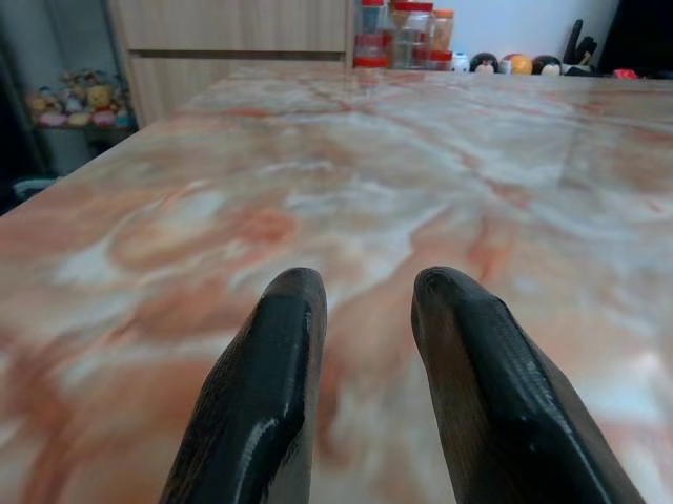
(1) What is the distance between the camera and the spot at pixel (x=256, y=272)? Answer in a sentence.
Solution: The camera is 0.221 metres from the spot at pixel (x=256, y=272).
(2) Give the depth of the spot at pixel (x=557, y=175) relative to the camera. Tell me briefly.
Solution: 0.351 metres.
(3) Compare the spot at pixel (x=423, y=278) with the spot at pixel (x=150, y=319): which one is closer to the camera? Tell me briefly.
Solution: Should be the spot at pixel (x=423, y=278).
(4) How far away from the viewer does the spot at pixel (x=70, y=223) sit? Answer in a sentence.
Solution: Its depth is about 0.264 metres.
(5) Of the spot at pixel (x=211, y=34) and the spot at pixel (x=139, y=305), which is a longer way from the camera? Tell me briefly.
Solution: Farther: the spot at pixel (x=211, y=34)
